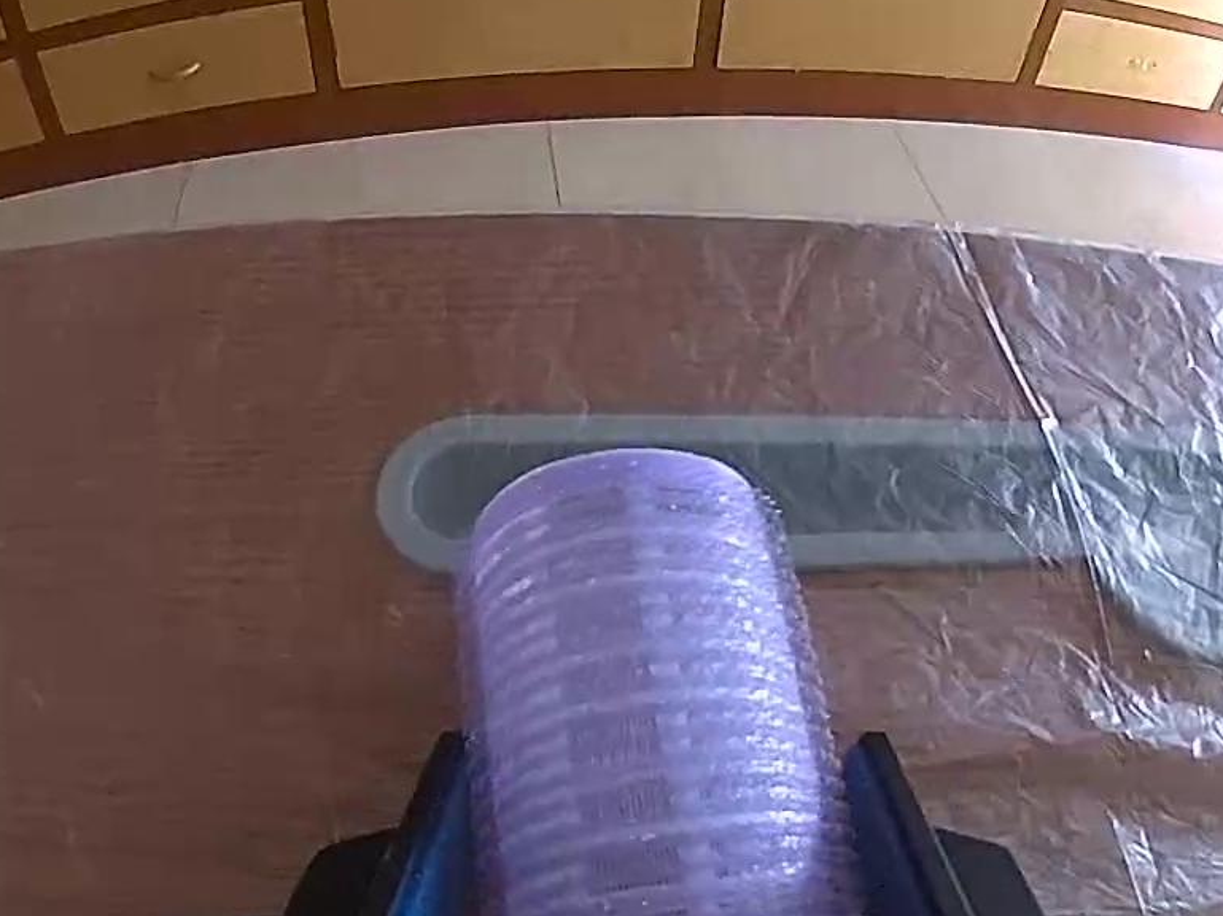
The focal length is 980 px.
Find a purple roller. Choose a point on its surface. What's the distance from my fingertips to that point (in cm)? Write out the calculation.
Where the fingertips would meet: pixel (657, 790), depth ≈ 13.1 cm
Purple roller: pixel (654, 754), depth ≈ 9.9 cm
Forward = object depth − fingertip depth = 9.9 − 13.1 = -3.2 cm
Right of the fingertips ≈ 0.0 cm
Down from the fingertips ≈ -1.2 cm
Straight-line distance = √(forward² + right² + down²) = √((-3.2)² + 0.0² + (-1.2)²) = 3.4 cm
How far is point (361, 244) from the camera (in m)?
0.18
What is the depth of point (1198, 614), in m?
0.15
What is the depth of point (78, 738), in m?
0.12
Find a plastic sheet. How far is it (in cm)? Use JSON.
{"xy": [10, 652], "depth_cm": 12.7}
